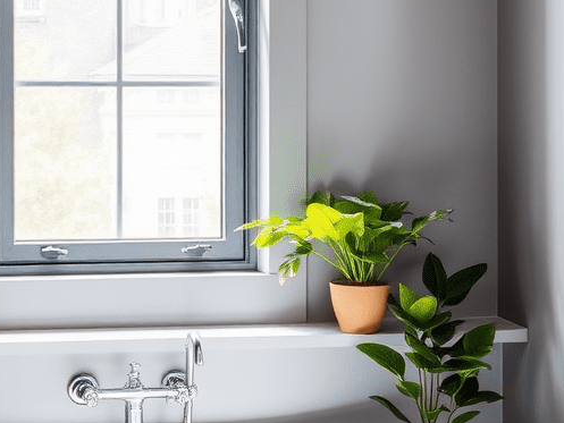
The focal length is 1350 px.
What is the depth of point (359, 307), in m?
2.879
